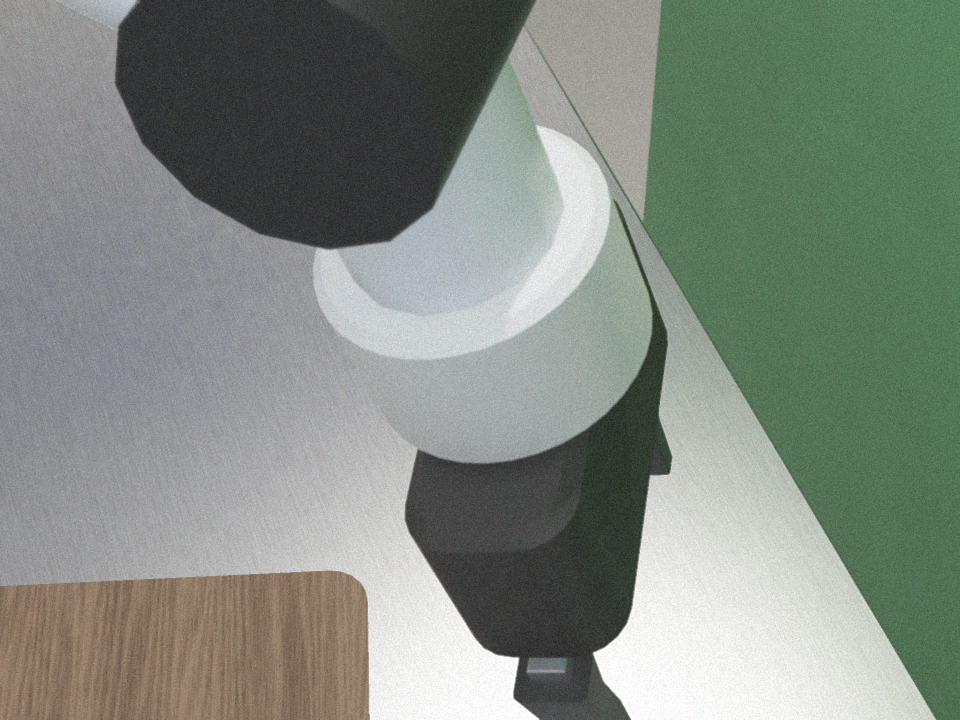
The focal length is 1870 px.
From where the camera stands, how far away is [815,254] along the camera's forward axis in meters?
0.97

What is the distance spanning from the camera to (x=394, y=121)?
13.80 inches

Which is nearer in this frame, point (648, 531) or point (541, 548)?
point (541, 548)

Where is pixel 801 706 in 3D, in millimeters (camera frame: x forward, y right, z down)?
(656, 113, 121)

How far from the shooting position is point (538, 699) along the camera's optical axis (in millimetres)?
482

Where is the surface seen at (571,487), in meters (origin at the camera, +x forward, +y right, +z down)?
(0.441, 0.022, 0.030)

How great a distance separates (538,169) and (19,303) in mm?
426

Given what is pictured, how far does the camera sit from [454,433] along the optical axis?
0.44 meters

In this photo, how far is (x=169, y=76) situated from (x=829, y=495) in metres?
0.74

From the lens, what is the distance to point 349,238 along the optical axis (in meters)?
0.38

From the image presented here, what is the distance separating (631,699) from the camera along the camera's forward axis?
65.8cm

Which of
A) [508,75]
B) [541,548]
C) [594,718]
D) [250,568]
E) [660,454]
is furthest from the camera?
[250,568]

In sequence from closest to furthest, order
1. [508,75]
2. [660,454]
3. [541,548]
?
[508,75]
[541,548]
[660,454]

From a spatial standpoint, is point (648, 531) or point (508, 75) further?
point (648, 531)

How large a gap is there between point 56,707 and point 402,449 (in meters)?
0.17

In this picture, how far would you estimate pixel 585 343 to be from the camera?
0.43 metres

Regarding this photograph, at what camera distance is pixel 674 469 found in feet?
2.38

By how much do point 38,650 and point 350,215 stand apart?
1.155 feet

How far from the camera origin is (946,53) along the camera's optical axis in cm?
78.7

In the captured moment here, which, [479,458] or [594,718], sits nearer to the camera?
[479,458]

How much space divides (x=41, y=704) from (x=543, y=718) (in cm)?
23.7

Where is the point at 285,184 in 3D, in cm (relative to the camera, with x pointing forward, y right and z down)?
(37.3, -3.9, -3.5)

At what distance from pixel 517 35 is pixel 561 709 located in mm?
183
